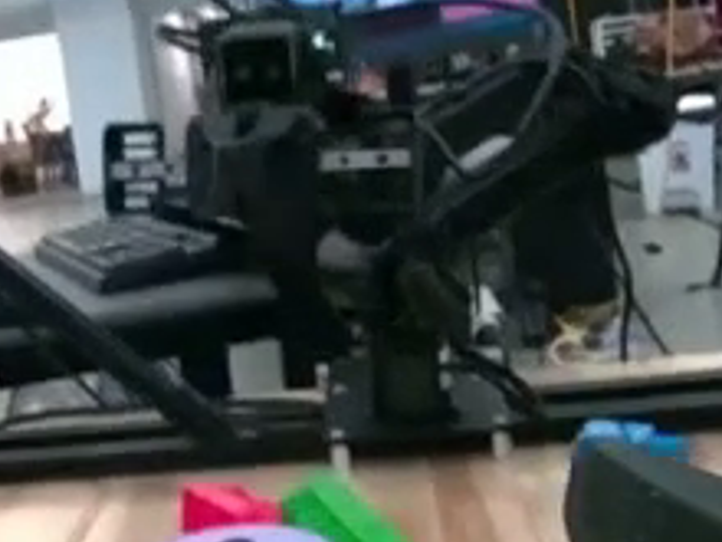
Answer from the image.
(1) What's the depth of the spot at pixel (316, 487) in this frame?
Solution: 636 mm
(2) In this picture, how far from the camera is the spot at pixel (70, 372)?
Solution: 965 mm
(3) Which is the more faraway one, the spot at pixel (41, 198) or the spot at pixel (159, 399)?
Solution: the spot at pixel (41, 198)
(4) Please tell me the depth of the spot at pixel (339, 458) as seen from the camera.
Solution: 748 mm
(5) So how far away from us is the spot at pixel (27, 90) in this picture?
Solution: 4816 mm
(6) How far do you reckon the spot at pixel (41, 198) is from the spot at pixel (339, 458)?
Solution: 4228 mm
